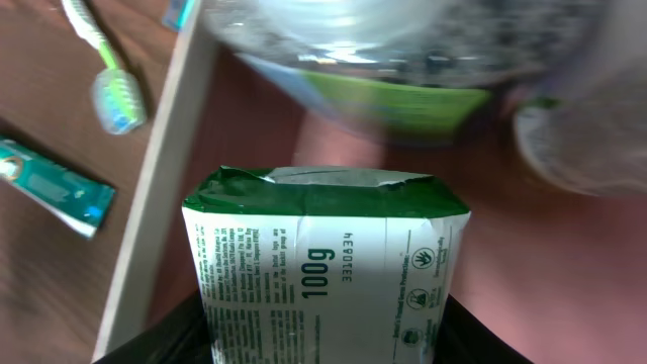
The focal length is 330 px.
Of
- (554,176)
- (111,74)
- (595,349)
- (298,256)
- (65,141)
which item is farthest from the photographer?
(65,141)

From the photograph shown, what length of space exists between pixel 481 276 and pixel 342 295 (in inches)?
4.19

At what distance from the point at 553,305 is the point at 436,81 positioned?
127mm

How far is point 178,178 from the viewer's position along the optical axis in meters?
0.091

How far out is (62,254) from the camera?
0.216m

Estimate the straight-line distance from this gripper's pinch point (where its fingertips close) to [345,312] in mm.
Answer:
30

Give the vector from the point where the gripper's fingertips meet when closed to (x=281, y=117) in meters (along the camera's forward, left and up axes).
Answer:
(0.049, 0.017, 0.062)

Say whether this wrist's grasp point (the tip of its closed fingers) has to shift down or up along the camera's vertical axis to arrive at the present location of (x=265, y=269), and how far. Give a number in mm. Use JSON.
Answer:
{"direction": "up", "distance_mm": 18}

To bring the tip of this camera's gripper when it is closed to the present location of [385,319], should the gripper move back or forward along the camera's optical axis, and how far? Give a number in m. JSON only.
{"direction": "back", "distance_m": 0.028}

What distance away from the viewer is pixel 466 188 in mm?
149

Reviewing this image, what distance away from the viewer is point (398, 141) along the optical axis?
14.4cm

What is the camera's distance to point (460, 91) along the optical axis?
0.064 metres

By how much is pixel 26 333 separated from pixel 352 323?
26.6 cm

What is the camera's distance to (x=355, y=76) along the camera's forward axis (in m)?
0.069

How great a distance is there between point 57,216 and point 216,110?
7.67 inches

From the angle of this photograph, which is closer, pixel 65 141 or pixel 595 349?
pixel 595 349

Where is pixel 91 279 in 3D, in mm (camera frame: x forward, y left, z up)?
(207, 146, -63)

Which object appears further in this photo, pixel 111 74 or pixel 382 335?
pixel 111 74

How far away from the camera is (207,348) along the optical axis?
0.215ft

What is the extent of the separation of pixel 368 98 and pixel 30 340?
278 mm

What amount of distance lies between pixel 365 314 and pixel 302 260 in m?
0.018

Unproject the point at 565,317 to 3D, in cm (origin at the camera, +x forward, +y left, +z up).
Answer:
(13.5, -10.2, -5.7)

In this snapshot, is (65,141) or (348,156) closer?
(348,156)

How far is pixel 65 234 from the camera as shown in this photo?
0.708 ft

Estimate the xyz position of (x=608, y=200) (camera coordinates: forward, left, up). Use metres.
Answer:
(0.132, -0.117, -0.008)

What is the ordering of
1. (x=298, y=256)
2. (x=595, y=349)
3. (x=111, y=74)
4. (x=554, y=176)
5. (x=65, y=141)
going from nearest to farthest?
(x=298, y=256) < (x=554, y=176) < (x=595, y=349) < (x=111, y=74) < (x=65, y=141)

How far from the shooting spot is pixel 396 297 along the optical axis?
6.5 cm
